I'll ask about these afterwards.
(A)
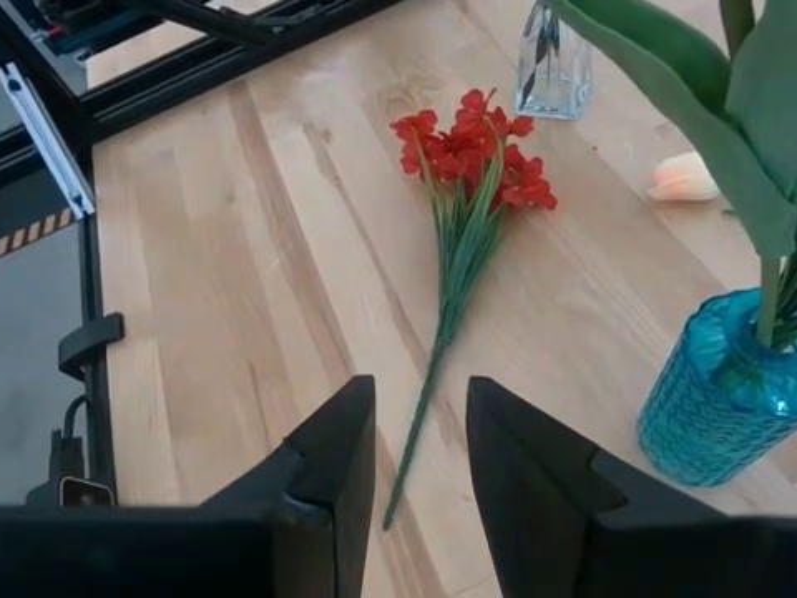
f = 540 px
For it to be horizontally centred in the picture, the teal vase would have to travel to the left.
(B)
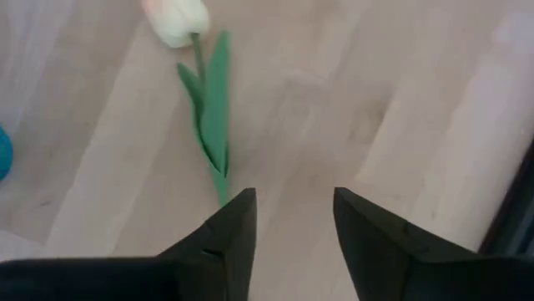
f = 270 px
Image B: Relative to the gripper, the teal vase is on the left.
